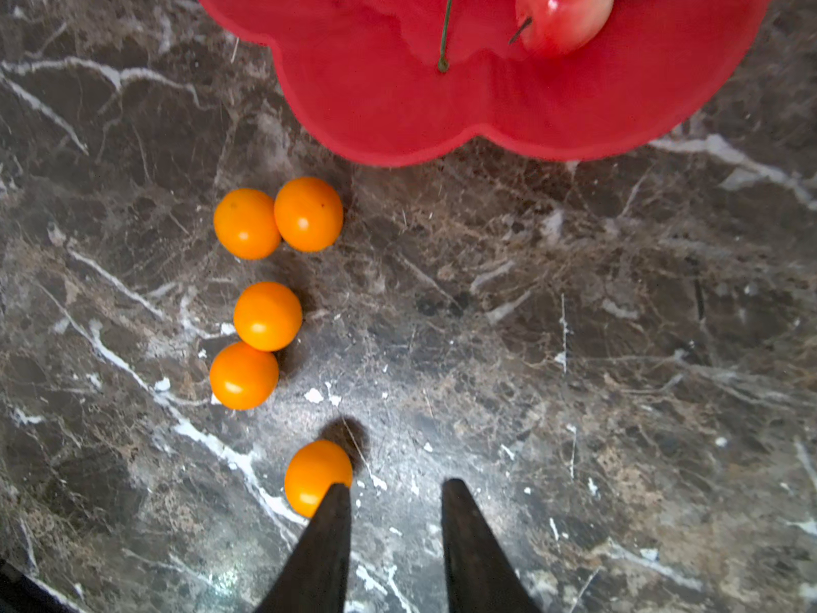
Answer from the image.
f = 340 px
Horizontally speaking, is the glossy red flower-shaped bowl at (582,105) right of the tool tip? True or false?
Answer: true
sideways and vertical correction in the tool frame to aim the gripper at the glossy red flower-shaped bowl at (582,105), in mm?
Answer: 67 mm to the right; 93 mm up
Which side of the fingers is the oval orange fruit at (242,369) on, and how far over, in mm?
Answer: 77 mm to the left
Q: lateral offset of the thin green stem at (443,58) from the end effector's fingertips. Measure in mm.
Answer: 21 mm to the right
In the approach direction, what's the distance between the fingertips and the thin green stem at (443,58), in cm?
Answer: 13.3 cm
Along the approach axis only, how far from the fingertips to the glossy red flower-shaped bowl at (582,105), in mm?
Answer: 81 mm
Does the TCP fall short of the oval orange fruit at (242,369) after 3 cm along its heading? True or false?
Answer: true
